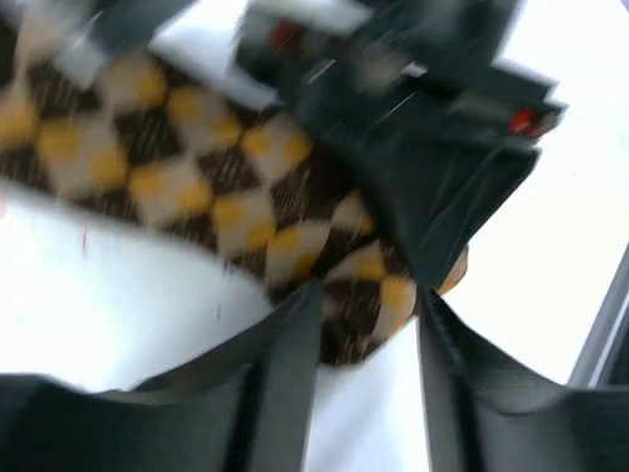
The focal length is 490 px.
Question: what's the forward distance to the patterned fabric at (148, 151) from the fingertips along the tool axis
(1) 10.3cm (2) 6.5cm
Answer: (2) 6.5cm

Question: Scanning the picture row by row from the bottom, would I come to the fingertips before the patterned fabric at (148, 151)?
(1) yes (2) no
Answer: (1) yes

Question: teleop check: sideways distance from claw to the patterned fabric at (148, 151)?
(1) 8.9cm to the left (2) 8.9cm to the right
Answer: (1) 8.9cm to the left

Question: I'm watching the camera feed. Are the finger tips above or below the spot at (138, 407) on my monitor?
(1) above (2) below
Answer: (1) above

